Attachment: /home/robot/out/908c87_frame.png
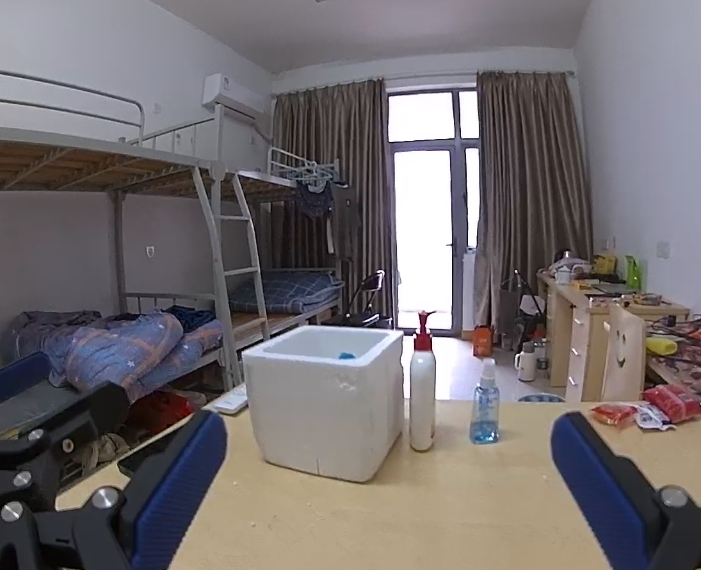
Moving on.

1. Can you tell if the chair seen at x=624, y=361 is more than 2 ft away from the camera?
Yes.
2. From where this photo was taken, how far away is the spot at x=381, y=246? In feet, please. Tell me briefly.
It's roughly 12.9 ft from the lens.
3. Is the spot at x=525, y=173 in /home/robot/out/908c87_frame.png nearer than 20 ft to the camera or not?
Yes.
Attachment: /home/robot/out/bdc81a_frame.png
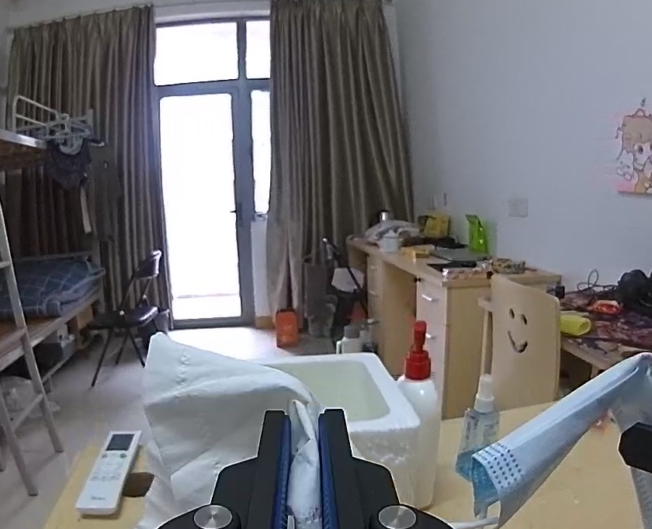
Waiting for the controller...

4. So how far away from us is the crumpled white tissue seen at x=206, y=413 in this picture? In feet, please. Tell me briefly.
The depth is 0.4 ft.
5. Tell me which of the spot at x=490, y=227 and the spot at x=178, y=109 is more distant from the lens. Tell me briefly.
The spot at x=178, y=109 is the more distant one.
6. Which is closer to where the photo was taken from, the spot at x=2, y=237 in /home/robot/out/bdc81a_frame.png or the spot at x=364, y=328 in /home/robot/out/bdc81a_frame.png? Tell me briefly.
It looks like the spot at x=2, y=237 in /home/robot/out/bdc81a_frame.png is nearer.
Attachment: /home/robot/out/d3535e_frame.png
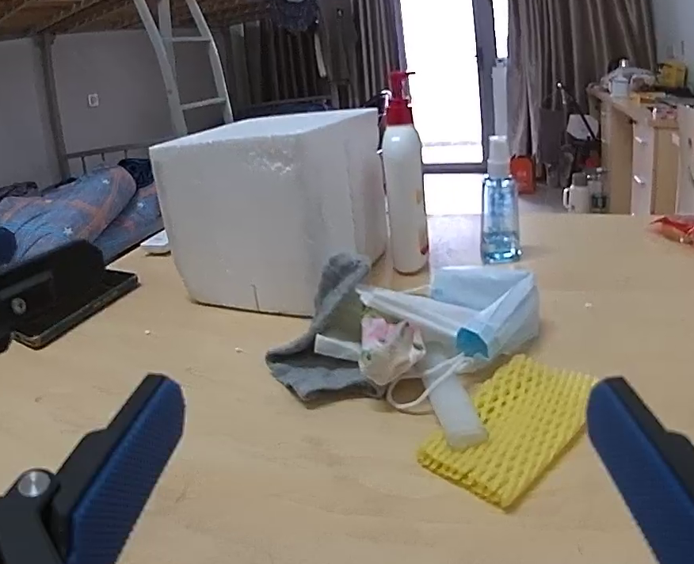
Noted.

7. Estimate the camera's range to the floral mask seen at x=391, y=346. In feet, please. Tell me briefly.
It's 1.0 ft away.
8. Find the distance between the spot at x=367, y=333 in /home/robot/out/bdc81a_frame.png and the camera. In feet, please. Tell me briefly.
The spot at x=367, y=333 in /home/robot/out/bdc81a_frame.png sits about 9.6 ft away.
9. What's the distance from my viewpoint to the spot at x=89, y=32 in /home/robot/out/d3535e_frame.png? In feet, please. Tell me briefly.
Roughly 7.9 ft from the viewpoint.
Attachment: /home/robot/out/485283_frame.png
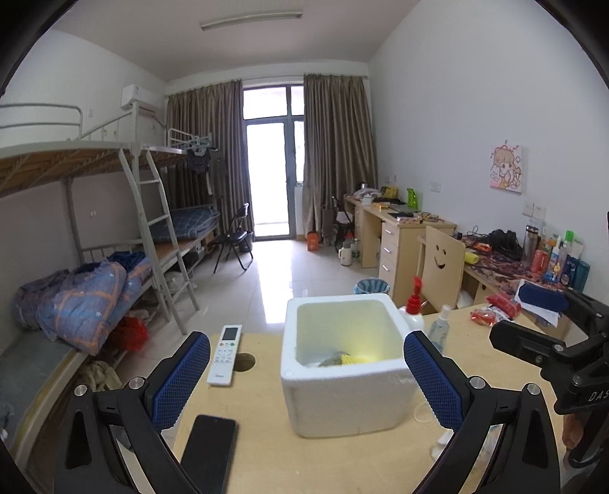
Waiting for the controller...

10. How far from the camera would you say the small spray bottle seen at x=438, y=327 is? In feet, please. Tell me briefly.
About 1.3 ft from the camera.
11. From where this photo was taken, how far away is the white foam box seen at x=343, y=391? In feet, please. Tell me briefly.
I'd estimate 0.8 ft.
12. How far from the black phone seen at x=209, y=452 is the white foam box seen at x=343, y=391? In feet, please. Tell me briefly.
It's about 0.8 ft.
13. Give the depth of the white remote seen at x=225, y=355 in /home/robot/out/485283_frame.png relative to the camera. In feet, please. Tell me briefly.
Its depth is about 1.5 ft.
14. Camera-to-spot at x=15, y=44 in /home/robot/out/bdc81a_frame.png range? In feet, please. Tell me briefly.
10.3 ft.
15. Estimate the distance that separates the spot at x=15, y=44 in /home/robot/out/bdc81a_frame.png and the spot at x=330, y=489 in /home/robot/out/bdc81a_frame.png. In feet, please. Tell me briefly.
That's roughly 14.7 ft.
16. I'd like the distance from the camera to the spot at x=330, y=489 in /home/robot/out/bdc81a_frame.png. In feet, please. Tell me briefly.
It's 0.3 ft away.
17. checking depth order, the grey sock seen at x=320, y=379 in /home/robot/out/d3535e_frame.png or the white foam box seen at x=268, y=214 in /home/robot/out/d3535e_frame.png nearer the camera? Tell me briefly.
The grey sock is in front.
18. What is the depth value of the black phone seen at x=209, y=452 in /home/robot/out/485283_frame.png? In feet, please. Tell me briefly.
Estimated at 0.8 ft.
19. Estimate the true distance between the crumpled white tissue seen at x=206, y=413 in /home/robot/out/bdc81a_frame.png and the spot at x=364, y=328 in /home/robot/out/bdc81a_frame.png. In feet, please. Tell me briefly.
My estimate is 9.3 ft.
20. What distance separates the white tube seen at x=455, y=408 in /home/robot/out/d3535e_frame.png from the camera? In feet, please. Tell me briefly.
0.9 ft from the camera.
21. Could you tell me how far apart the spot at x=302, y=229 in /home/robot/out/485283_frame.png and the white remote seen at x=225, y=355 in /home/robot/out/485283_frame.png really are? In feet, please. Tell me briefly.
Close to 11.2 ft.
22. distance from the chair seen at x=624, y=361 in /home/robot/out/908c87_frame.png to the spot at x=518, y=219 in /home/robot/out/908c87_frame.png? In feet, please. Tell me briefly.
It's about 9.0 ft.
